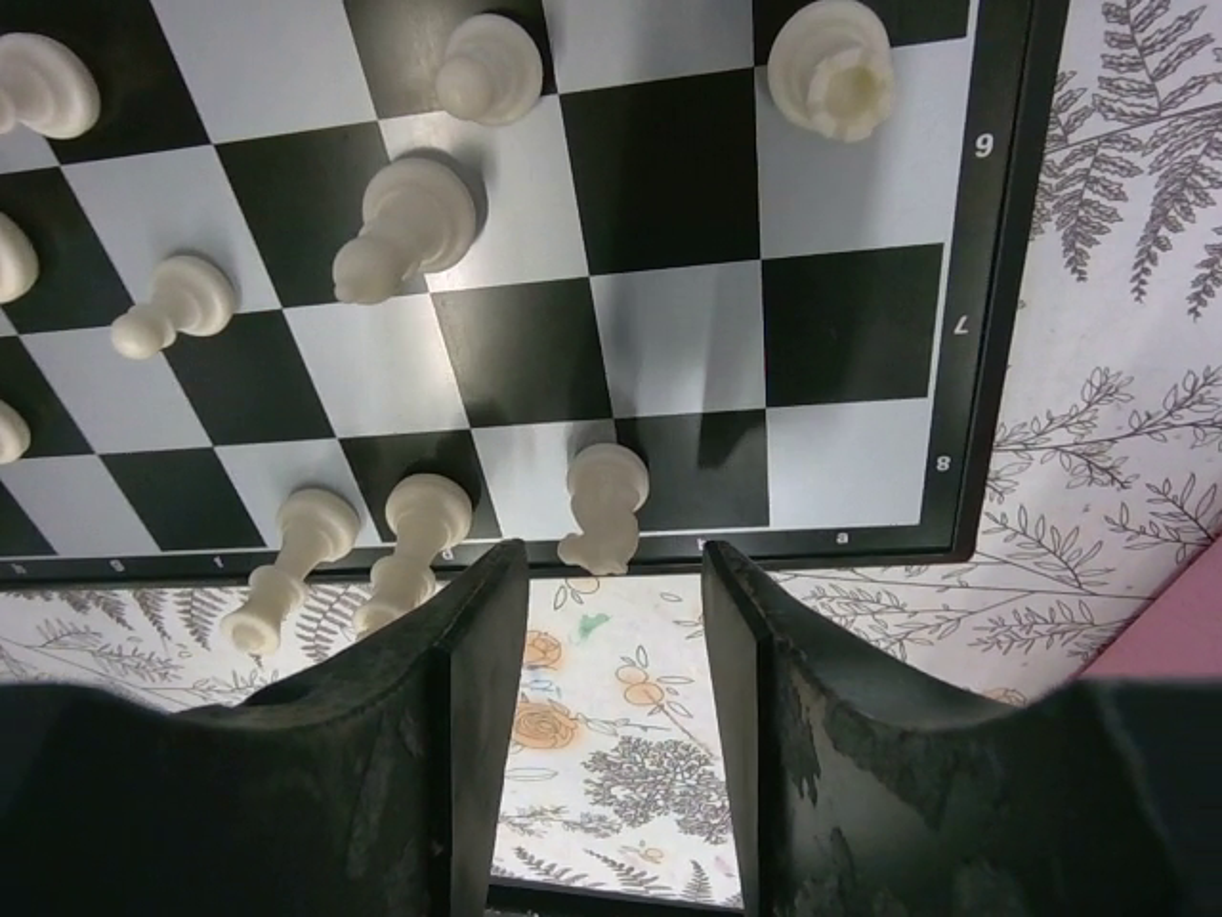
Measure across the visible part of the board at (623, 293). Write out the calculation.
Physical span ~ 19.6 cm
Edges: (29, 293), (1016, 293)
Span in the image = 1016 - 29 = 987 px
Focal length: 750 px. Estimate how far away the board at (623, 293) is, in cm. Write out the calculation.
Distance = focal length * physical span / span in the image = 750 * 19.6 / 987 = 14.9 cm
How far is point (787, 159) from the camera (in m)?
0.124
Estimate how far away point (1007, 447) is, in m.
0.172
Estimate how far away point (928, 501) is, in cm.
16.3
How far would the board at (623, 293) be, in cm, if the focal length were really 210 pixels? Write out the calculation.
Distance = focal length * physical span / span in the image = 210 * 19.6 / 987 = 4.2 cm
